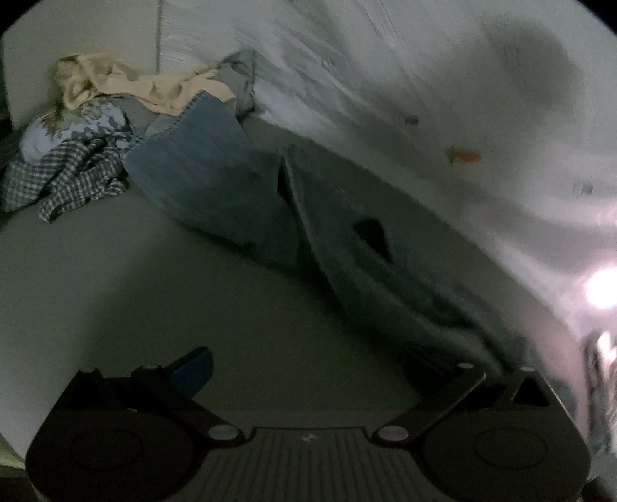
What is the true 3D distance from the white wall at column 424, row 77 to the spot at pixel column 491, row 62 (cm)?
14.2

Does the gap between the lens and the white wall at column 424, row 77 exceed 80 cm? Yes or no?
No

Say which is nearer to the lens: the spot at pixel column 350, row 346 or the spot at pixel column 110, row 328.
spot at pixel column 110, row 328

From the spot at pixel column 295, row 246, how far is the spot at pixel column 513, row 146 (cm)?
47.1

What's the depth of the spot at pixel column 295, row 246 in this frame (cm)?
36.2

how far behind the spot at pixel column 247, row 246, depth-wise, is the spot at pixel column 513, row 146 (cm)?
5.6

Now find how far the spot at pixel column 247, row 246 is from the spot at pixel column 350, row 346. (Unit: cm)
17.6

